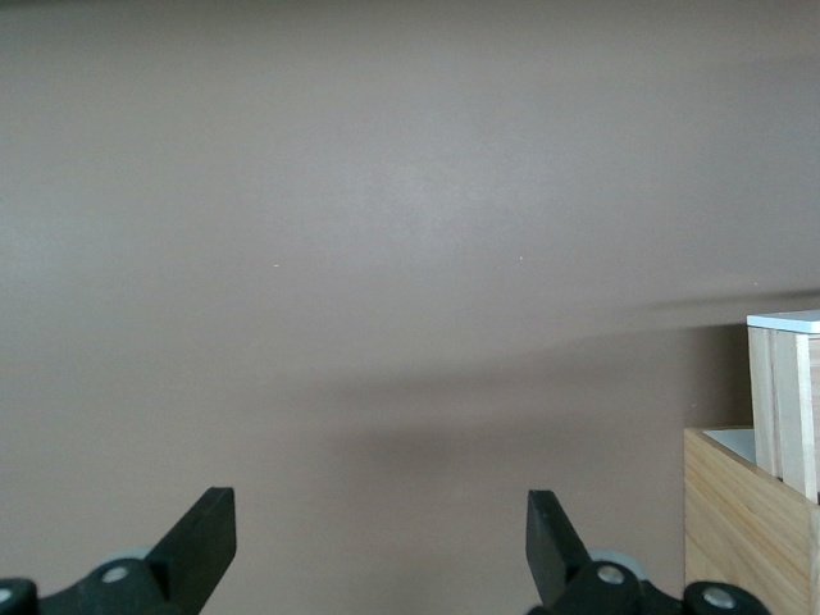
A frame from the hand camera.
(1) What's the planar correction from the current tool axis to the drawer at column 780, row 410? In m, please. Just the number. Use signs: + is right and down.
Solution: [0.328, 0.045]
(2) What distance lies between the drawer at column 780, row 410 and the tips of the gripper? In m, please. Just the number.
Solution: 0.421
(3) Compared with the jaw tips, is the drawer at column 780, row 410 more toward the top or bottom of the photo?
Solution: top
